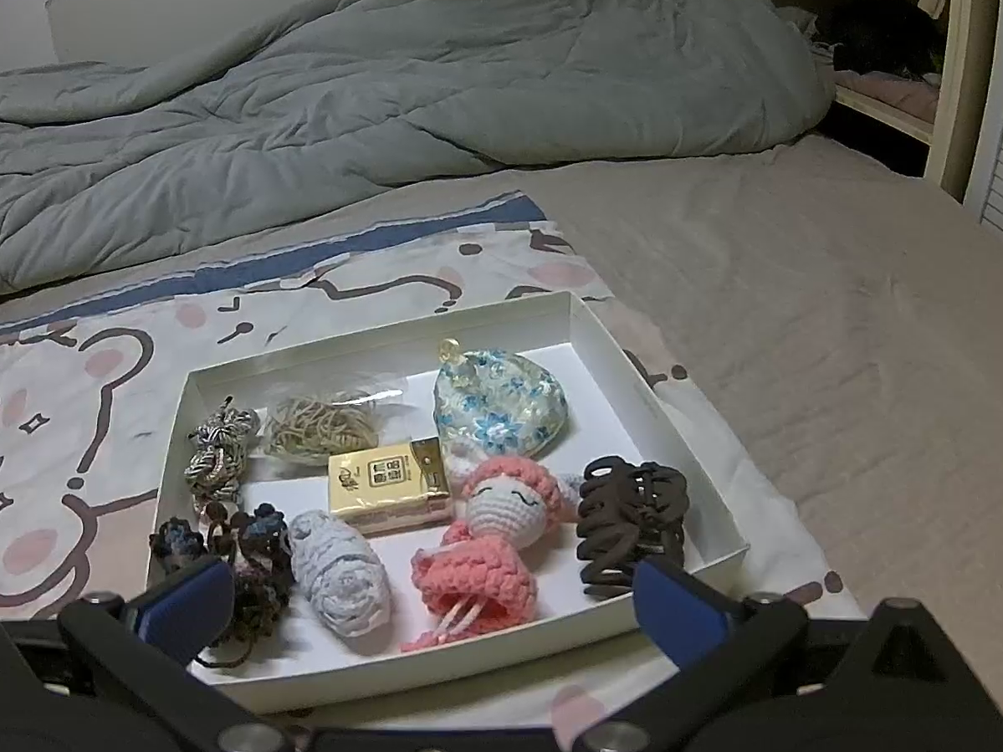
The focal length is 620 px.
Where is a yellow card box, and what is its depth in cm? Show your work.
Pixel: (381, 489)
Edges: (329, 498), (446, 478)
Size in pixels = sqrt((446 - 329)^2 + (498 - 478)^2) = 119 px
True size ≈ 7.3 cm
Depth = focal length * true size / size in pixels = 620 * 7.3 / 119 = 38.0 cm
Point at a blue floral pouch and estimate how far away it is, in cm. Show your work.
Pixel: (497, 402)
Edges: (434, 396), (566, 403)
Size in pixels = sqrt((566 - 434)^2 + (403 - 396)^2) = 132 px
True size ≈ 9.2 cm
Depth = focal length * true size / size in pixels = 620 * 9.2 / 132 = 43.2 cm
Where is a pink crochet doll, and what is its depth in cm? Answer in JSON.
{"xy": [473, 584], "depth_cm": 30.2}
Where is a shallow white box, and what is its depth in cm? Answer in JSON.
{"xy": [603, 376], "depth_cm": 45.6}
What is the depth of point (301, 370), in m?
0.484
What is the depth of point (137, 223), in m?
0.745
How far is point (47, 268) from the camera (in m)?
0.725
